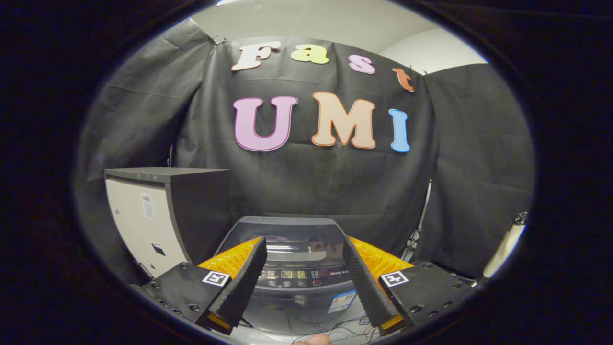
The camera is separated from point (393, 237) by 82.6cm.
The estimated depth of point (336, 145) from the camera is 71.9cm.
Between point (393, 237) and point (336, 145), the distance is 73.1cm.
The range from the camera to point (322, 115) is 67.2cm.
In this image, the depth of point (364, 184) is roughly 76.3cm.
